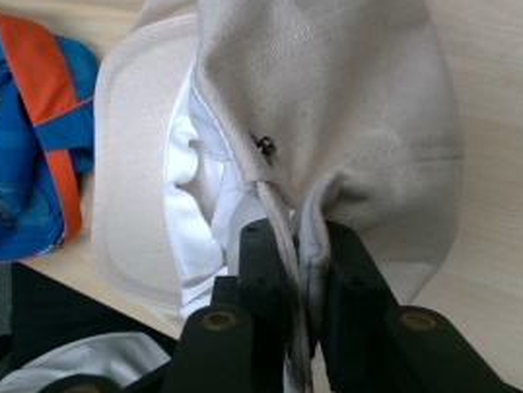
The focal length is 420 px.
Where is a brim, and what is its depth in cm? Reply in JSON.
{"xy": [144, 67], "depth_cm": 24.7}
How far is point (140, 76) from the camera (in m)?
0.25
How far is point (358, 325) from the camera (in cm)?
7.6
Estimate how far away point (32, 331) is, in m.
0.48
